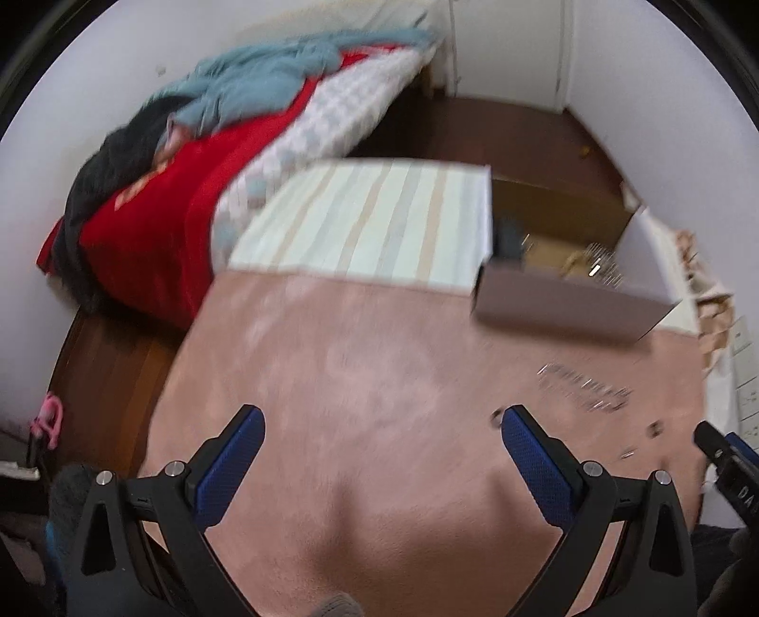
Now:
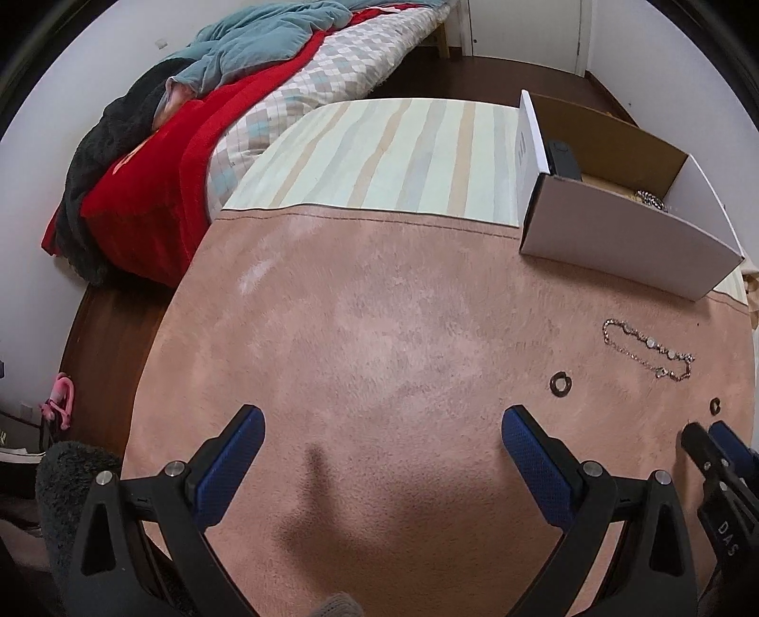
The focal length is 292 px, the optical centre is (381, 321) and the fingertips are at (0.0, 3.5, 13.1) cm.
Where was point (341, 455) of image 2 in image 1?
[332, 471]
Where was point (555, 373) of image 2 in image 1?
[496, 409]
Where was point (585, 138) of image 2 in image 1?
[537, 208]
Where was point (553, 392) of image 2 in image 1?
[495, 425]
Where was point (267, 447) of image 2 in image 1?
[270, 463]
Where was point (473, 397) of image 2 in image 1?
[430, 429]
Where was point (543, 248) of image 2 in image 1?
[491, 312]
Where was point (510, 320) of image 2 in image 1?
[461, 369]
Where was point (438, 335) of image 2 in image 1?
[405, 381]
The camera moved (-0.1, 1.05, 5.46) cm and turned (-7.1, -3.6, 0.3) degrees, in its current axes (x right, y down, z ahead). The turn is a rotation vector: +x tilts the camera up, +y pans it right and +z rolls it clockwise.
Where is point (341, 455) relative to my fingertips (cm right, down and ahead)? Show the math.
In image 1: (332, 471)
Lens distortion: too large to triangulate
Depth ≈ 14.9 cm
Right of the camera ≈ -2.2 cm
Down from the camera ≈ 7.4 cm
Offset = (right, down, depth) − fingertips = (-2.2, 7.4, 14.9) − (0.0, 3.5, 13.1) = (-2.2, 3.9, 1.8) cm
Would closing now pinch that exact spot? no
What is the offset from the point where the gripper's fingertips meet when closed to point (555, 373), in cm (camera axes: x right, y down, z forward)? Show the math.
In image 1: (496, 409)
Lens distortion: too large to triangulate
Depth ≈ 14.5 cm
Right of the camera ≈ 10.1 cm
Down from the camera ≈ 3.0 cm
Offset = (right, down, depth) − fingertips = (10.1, 3.0, 14.5) − (0.0, 3.5, 13.1) = (10.1, -0.5, 1.4) cm
Would closing now pinch that exact spot? no
